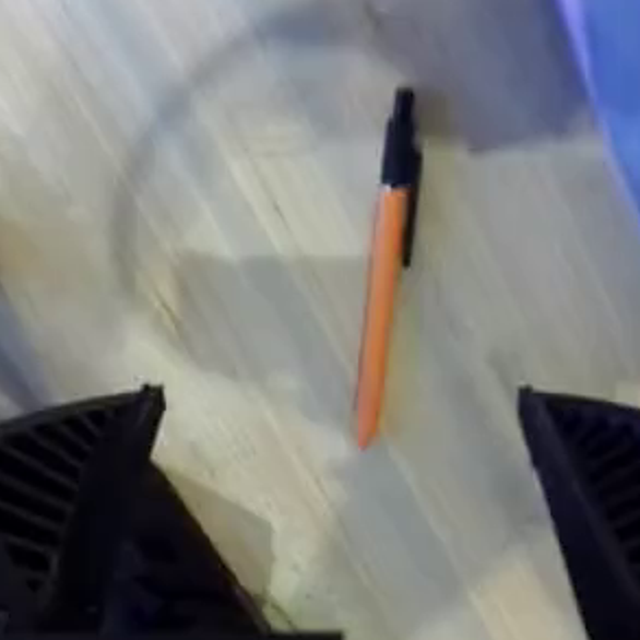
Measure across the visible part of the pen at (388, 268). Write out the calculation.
Real size ≈ 14.4 cm
Edge pixels: (367, 444), (410, 91)
Apparent size = √((410 - 367)² + (444 - 91)²) = 356 px
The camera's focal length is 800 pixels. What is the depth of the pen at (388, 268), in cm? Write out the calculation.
Distance = focal length × real size / apparent size = 800 × 14.4 / 356 = 32.4 cm
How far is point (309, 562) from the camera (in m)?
0.377
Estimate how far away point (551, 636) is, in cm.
38.2
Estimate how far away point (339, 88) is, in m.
0.283
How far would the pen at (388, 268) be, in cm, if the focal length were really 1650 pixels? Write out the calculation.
Distance = focal length × real size / apparent size = 1650 × 14.4 / 356 = 66.7 cm
